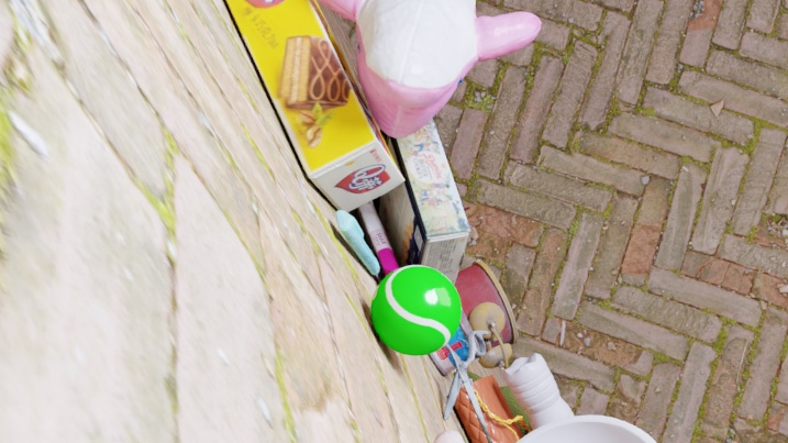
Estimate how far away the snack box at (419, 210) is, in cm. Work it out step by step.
Edges: (405, 136), (452, 280)
Actual size ≈ 13.7 cm
Size in the image = √((452 − 405)² + (280 − 136)²) = 151 px
Focal length ≈ 1010 px
Depth = focal length × actual size / size in the image = 1010 × 13.7 / 151 = 91.6 cm
